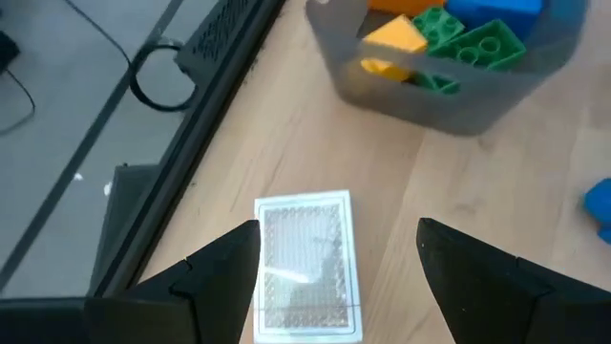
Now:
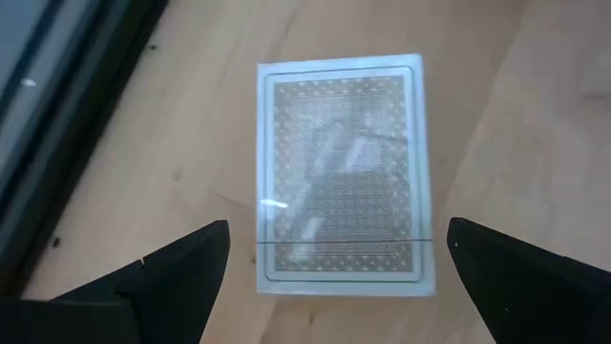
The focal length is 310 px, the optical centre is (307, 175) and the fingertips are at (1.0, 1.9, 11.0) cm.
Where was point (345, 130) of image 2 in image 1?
[305, 237]
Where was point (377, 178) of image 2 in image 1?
[325, 266]
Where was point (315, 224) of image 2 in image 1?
[289, 297]
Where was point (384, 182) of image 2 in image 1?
[329, 269]
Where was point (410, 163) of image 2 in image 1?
[344, 257]
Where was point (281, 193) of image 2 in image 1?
[268, 278]
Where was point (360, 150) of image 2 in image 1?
[314, 249]
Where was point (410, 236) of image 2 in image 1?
[346, 303]
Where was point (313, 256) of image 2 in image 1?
[288, 317]
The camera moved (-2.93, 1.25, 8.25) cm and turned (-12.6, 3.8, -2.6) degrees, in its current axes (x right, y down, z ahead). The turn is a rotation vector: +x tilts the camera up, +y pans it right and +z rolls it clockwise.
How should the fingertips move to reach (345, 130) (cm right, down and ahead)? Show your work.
Match in image 1: (305, 237)
Lens distortion: small
Corrected for the turn = (305, 237) rotated by (12.6, -3.8, 2.6) degrees = (283, 167)
Disparity in x = 283 - 345 = -62 px
Pixels from centre = 283 - 307 = -24 px
Depth = (focal length * move right - pixels from centre * move ahead) / disparity = (310 * (-2.93) - (-24) * 8.25) / (-62) = (-908.3 - (-198)) / (-62) = -710.3 / (-62) = 11.5 cm
Right of the camera = (x - centre x) * depth / focal length = (345 - 307) * 11.5 / 310 = 1.4 cm
Down from the camera = (y - centre y) * depth / focal length = (130 - 175) * 11.5 / 310 = -1.7 cm
Offset = (right, down, depth) - fingertips = (1.4, -1.7, 11.5) - (1.0, 1.9, 11.0) = (0.4, -3.6, 0.5) cm
Is that point where the fingertips would close? no
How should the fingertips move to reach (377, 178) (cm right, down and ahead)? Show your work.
Match in image 1: (325, 266)
Lens distortion: small
Corrected for the turn = (325, 266) rotated by (12.6, -3.8, 2.6) degrees = (302, 196)
Disparity in x = 302 - 377 = -75 px
Pixels from centre = 302 - 307 = -5 px
Depth = (focal length * move right - pixels from centre * move ahead) / disparity = (310 * (-2.93) - (-5) * 8.25) / (-75) = (-908.3 - (-41.25)) / (-75) = -867.05 / (-75) = 11.6 cm
Right of the camera = (x - centre x) * depth / focal length = (377 - 307) * 11.6 / 310 = 2.6 cm
Down from the camera = (y - centre y) * depth / focal length = (178 - 175) * 11.6 / 310 = 0.1 cm
Offset = (right, down, depth) - fingertips = (2.6, 0.1, 11.6) - (1.0, 1.9, 11.0) = (1.6, -1.8, 0.6) cm
Is that point where the fingertips would close? maybe
